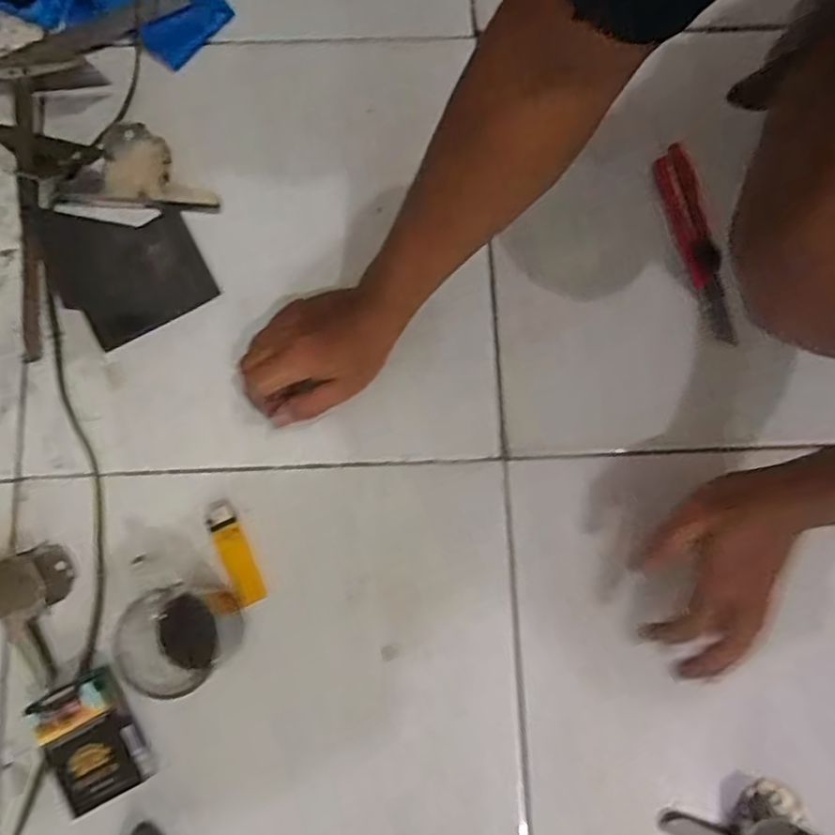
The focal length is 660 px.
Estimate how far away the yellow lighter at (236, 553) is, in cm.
52.5
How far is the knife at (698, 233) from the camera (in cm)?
57.0
